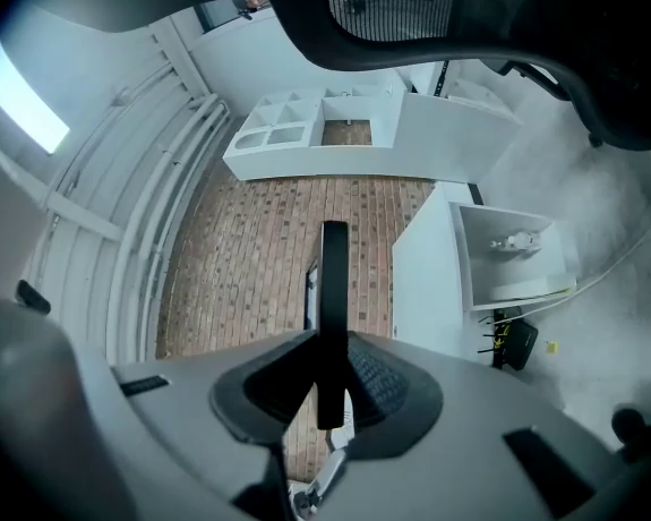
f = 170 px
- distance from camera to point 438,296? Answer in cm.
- 32.7 cm
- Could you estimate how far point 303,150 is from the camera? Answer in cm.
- 64.5 cm
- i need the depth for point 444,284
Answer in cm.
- 31.2 cm
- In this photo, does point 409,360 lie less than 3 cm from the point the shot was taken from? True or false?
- False
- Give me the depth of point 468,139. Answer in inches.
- 15.2 in
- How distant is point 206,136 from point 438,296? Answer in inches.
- 68.5 in
